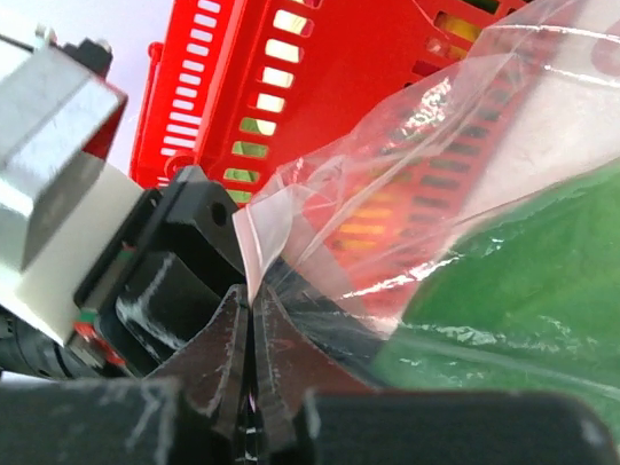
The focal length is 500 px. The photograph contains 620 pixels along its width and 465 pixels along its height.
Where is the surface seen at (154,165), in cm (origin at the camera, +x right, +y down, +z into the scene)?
(-19.7, -8.5, 59.0)

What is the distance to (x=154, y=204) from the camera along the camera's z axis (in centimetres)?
16.5

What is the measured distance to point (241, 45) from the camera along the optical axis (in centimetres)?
26.1

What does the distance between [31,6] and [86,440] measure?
885mm

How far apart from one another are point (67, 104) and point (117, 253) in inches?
2.10

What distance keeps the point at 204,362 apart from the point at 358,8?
0.26 meters

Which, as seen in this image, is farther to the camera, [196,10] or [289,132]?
[196,10]

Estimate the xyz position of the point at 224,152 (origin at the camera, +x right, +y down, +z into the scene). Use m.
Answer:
(-0.054, -0.049, 0.294)

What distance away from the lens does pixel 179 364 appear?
8.2 centimetres

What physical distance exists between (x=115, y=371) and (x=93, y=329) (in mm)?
29

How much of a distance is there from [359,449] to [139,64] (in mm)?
868

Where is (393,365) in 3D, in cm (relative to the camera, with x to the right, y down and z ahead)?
(2.9, 4.8, 18.2)

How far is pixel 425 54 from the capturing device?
323mm

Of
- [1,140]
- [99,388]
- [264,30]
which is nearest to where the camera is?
[99,388]

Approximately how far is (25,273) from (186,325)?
1.95 inches

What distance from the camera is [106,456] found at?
28 mm

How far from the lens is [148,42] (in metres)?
0.80

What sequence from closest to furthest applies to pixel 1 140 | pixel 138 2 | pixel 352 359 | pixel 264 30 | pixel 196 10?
pixel 1 140, pixel 352 359, pixel 264 30, pixel 196 10, pixel 138 2

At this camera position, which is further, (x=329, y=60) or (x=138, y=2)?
(x=138, y=2)

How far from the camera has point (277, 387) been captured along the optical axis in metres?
0.07

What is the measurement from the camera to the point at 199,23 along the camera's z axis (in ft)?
1.74

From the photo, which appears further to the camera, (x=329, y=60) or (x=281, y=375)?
(x=329, y=60)

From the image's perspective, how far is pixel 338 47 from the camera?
29.6 centimetres
